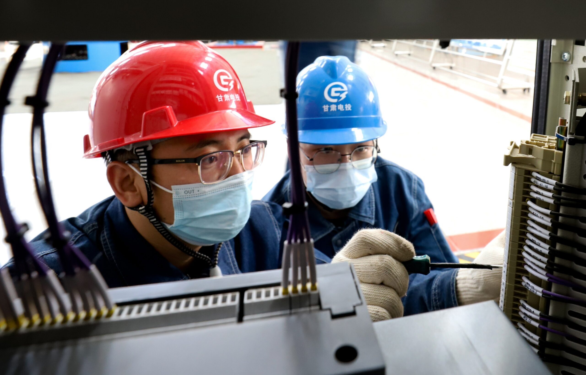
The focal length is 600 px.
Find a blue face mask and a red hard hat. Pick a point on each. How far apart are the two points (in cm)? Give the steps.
Blue face mask: pixel (210, 209), depth: about 87.0 cm
Red hard hat: pixel (166, 97), depth: about 81.0 cm
Gap in the image plane: about 16.3 cm
Depth gap = 87.0 - 81.0 = 6.0 cm
Total distance = sqrt(gap in the image plane^2 + depth gap^2) = sqrt(16.3^2 + 6.0^2) = 17.4 cm
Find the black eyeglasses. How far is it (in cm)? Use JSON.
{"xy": [220, 161], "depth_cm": 85.6}
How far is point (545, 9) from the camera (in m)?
0.391
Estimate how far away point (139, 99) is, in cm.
80.3
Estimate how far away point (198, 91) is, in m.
0.829
